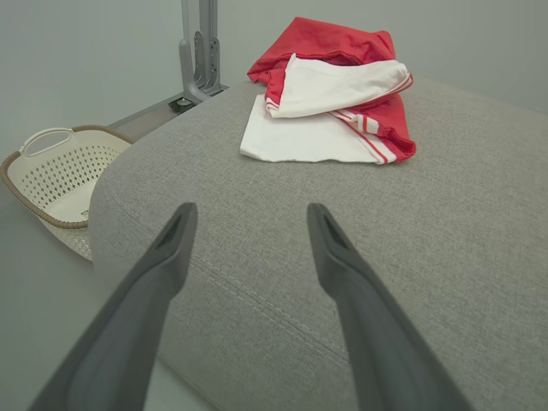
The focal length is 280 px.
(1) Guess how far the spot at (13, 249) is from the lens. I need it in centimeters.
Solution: approx. 44 cm
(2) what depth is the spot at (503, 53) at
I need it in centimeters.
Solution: approx. 64 cm
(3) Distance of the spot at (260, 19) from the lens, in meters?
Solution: approx. 0.83 m
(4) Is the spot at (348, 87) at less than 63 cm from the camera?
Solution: yes
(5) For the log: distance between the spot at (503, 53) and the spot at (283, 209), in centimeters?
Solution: approx. 73 cm
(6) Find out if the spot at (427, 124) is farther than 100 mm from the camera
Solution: yes
